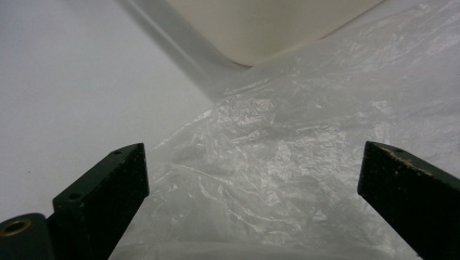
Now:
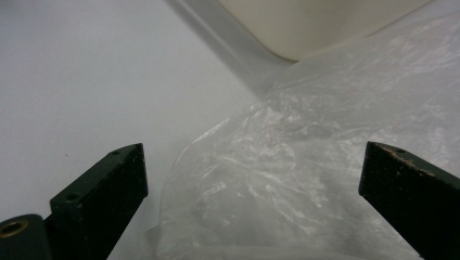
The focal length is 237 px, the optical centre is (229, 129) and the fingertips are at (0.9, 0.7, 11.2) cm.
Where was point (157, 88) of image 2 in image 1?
[119, 100]
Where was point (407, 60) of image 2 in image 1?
[355, 60]
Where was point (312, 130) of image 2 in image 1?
[264, 132]
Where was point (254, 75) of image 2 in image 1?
[212, 82]
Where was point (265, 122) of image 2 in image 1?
[217, 128]
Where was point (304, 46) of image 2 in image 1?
[256, 52]
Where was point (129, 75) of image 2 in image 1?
[93, 89]
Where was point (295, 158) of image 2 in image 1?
[248, 160]
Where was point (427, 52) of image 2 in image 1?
[376, 51]
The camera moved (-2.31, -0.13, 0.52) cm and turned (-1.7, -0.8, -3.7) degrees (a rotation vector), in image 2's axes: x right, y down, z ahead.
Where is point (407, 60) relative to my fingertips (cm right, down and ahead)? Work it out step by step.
In image 1: (355, 60)
Lens distortion: small
Corrected for the turn = (355, 60) rotated by (1.7, 0.8, 3.7) degrees = (365, 60)
Shift in x = 365 − 407 = -42 px
Pixels from centre = 365 − 229 = 136 px
Depth = (focal length × move right − pixels from centre × move ahead) / shift = (237 × (-2.31) − 136 × 0.52) / (-42) = (-547.47 − 70.72) / (-42) = -618.19 / (-42) = 14.7 cm
Right of the camera ≈ 11.2 cm
Down from the camera ≈ -4.4 cm
Offset = (right, down, depth) − fingertips = (11.2, -4.4, 14.7) − (0.9, 0.7, 11.2) = (10.3, -5.1, 3.5) cm
Between the fingers? no
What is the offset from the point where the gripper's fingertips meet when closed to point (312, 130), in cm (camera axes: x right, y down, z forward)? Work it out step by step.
In image 1: (264, 132)
Lens distortion: small
Corrected for the turn = (264, 132) rotated by (1.7, 0.8, 3.7) degrees = (267, 127)
Shift in x = 267 − 312 = -45 px
Pixels from centre = 267 − 229 = 38 px
Depth = (focal length × move right − pixels from centre × move ahead) / shift = (237 × (-2.31) − 38 × 0.52) / (-45) = (-547.47 − 19.76) / (-45) = -567.23 / (-45) = 12.6 cm
Right of the camera = (x − centre x) × depth / focal length = (312 − 229) × 12.6 / 237 = 4.4 cm
Down from the camera = (y − centre y) × depth / focal length = (130 − 129) × 12.6 / 237 = 0.1 cm
Offset = (right, down, depth) − fingertips = (4.4, 0.1, 12.6) − (0.9, 0.7, 11.2) = (3.5, -0.6, 1.4) cm
Between the fingers? maybe
